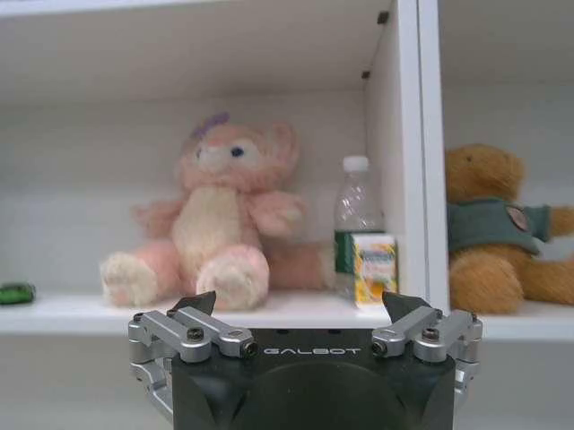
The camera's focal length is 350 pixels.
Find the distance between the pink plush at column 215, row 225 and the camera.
Maybe 45 cm.
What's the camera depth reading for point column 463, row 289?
That's 35 cm.
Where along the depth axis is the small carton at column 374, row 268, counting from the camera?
The depth is 37 cm.
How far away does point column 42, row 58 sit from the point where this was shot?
I'd say 46 cm.
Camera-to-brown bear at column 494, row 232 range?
It's about 43 cm away.
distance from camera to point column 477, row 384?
Estimated at 54 cm.
